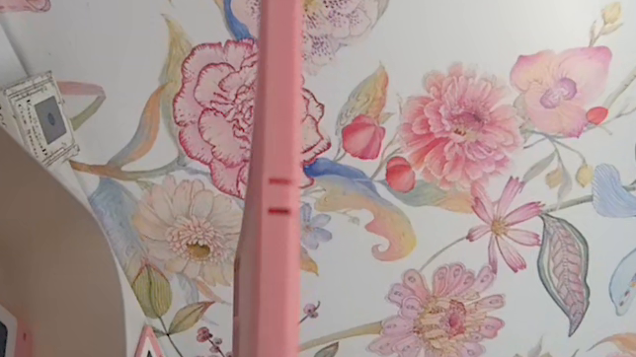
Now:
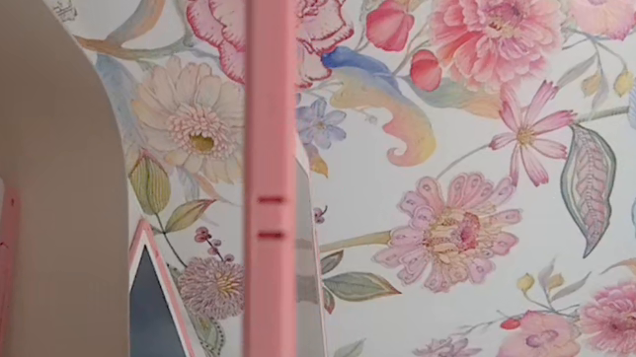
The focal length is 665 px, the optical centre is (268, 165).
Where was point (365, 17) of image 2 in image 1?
[341, 131]
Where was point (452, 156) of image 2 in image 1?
[433, 249]
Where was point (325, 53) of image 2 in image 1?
[306, 165]
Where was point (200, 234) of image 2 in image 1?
[202, 333]
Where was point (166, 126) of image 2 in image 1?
[165, 237]
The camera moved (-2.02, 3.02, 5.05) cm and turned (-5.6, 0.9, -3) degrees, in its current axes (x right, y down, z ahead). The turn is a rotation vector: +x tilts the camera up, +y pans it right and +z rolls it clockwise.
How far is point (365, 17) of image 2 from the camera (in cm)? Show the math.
Match in image 1: (341, 131)
Lens distortion: small, but non-square pixels can throw off triangulation
Estimated depth ≈ 54.1 cm
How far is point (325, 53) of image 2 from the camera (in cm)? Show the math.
Match in image 1: (306, 165)
Lens distortion: small, but non-square pixels can throw off triangulation
Estimated depth ≈ 55.9 cm
